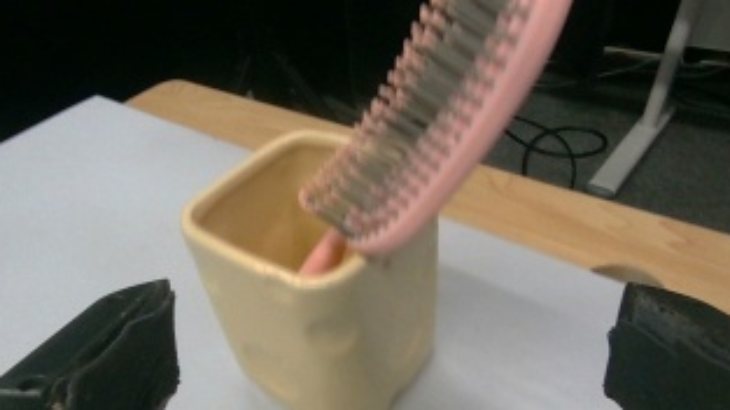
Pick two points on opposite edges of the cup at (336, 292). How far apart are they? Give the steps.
True span ≈ 12.6 cm
Edges: (216, 184), (420, 368)
Span in pixels = √((420 − 216)² + (368 − 184)²) = 275 px
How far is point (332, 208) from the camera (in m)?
0.157
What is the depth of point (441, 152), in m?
0.123
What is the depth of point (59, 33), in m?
1.099
